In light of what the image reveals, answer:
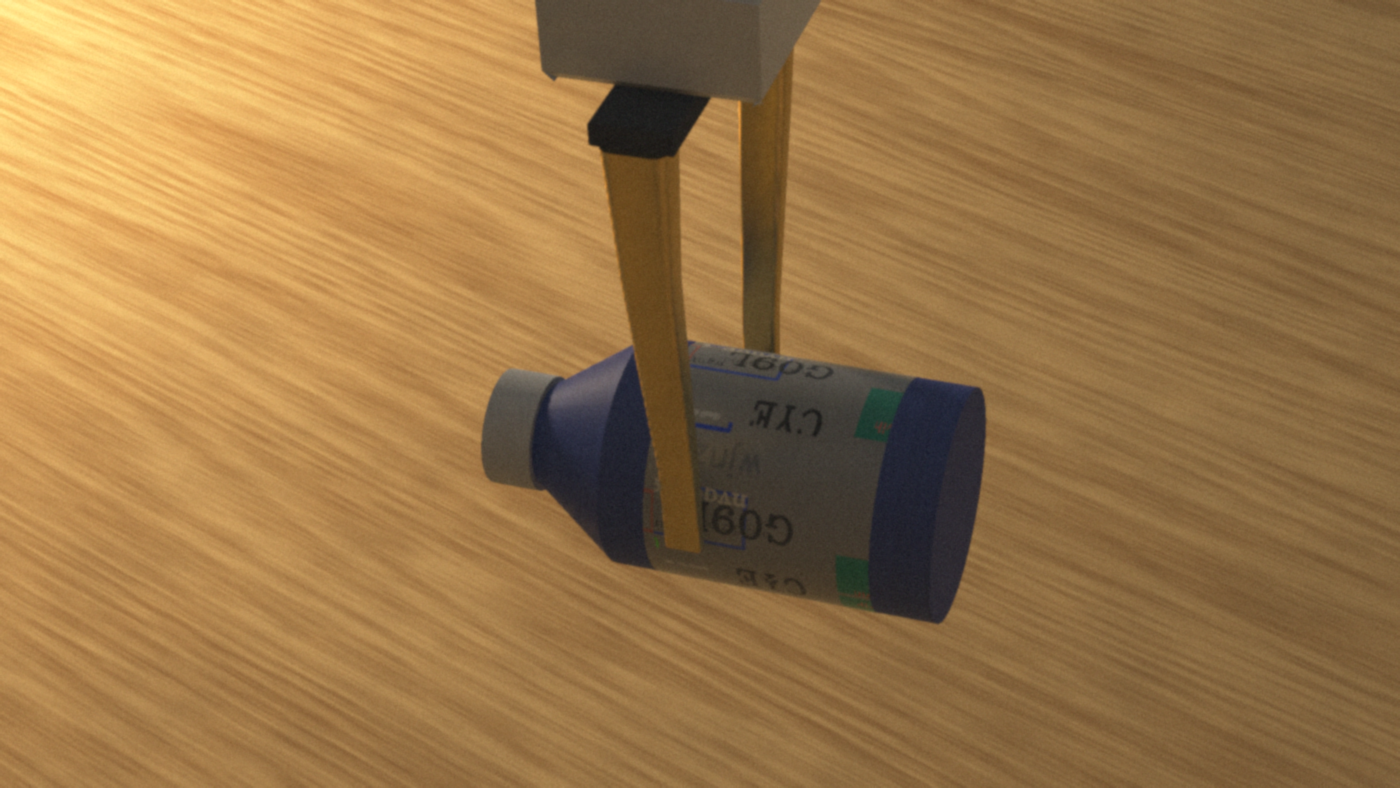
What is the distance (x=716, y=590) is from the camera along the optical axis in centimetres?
105.2

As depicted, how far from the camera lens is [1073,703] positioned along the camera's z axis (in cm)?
100.3

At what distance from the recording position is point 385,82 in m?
1.401

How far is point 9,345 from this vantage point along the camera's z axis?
1180 millimetres

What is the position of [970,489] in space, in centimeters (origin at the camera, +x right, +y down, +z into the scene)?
(6.8, 2.4, 59.1)

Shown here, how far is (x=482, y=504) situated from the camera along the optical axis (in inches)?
43.08

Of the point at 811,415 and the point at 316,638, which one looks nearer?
the point at 811,415

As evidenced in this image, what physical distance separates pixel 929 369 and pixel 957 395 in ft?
2.055

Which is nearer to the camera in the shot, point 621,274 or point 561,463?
point 621,274

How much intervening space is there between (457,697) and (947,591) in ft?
1.473

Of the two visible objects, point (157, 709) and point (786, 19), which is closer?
point (786, 19)

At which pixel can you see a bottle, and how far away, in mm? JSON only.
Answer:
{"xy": [772, 473], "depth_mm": 561}

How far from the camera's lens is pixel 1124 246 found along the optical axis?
4.220 feet

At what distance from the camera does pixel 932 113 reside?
139.4cm

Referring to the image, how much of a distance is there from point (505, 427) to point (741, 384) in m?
0.064

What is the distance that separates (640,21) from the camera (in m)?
0.481

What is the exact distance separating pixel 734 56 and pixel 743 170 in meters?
0.104

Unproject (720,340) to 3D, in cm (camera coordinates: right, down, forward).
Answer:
(1.0, -2.7, 120.4)
